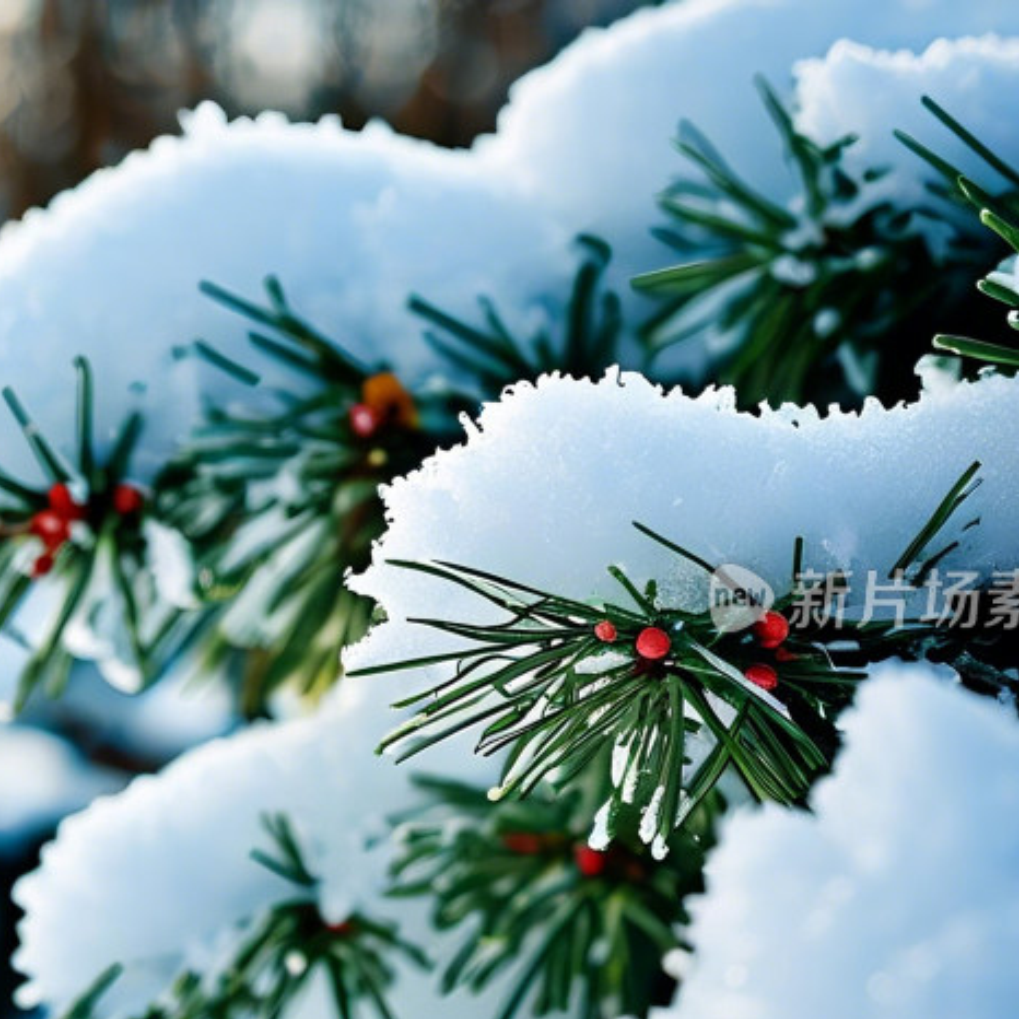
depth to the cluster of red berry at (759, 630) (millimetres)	382
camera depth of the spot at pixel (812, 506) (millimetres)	382
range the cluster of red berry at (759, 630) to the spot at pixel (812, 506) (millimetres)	28
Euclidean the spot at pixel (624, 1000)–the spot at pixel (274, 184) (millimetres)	265
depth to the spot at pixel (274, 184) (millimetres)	550
